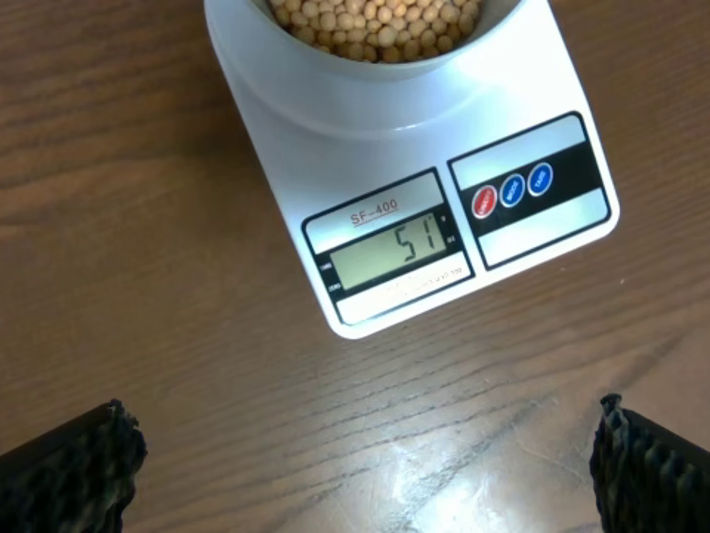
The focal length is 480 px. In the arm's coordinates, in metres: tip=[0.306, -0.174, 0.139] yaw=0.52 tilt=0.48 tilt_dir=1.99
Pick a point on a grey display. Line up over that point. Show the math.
Grey display: pixel (392, 253)
Spot straight below the gripper: (350, 341)
Error right in the image ≈ 0.019 m
Error up in the image ≈ 0.043 m
Image right, in the arm's axes = (cos(yaw), sin(yaw)) = (cos(0.52), sin(0.52)) = (0.868, 0.497)
Image up, in the arm's axes = (-sin(yaw), cos(yaw)) = (-0.497, 0.868)
Move = error right × image right + error up × image up = 0.019 × (0.868, 0.497) + 0.043 × (-0.497, 0.868) = (-0.005, 0.047) m
Target = tip + move = (0.306, -0.174) + (-0.005, 0.047) = (0.301, -0.127) m
Distance to move = √((-0.005)² + 0.047²) = 0.047 m
Lined up before the move (within 0.02 m)? 0.047 ≥ 0.02, so no
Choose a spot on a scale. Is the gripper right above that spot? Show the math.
Scale: pixel (528, 234)
Spot straight below the gripper: (350, 341)
Error right in the image ≈ 0.084 m
Error up in the image ≈ 0.054 m
Image right, in the arm's axes = (cos(yaw), sin(yaw)) = (cos(0.52), sin(0.52)) = (0.868, 0.497)
Image up, in the arm's axes = (-sin(yaw), cos(yaw)) = (-0.497, 0.868)
Move = error right × image right + error up × image up = 0.084 × (0.868, 0.497) + 0.054 × (-0.497, 0.868) = (0.046, 0.089) m
Target = tip + move = (0.306, -0.174) + (0.046, 0.089) = (0.352, -0.085) m
Distance to move = √(0.046² + 0.089²) = 0.100 m
Lined up (within 0.02 m)? 0.100 ≥ 0.02, so no
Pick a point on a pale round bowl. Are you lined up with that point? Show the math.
Pale round bowl: pixel (380, 31)
Spot straight below the gripper: (350, 341)
Error right in the image ≈ 0.010 m
Error up in the image ≈ 0.129 m
Image right, in the arm's axes = (cos(yaw), sin(yaw)) = (cos(0.52), sin(0.52)) = (0.868, 0.497)
Image up, in the arm's axes = (-sin(yaw), cos(yaw)) = (-0.497, 0.868)
Move = error right × image right + error up × image up = 0.010 × (0.868, 0.497) + 0.129 × (-0.497, 0.868) = (-0.055, 0.117) m
Target = tip + move = (0.306, -0.174) + (-0.055, 0.117) = (0.251, -0.057) m
Distance to move = √((-0.055)² + 0.117²) = 0.129 m
Lined up (within 0.02 m)? 0.129 ≥ 0.02, so no
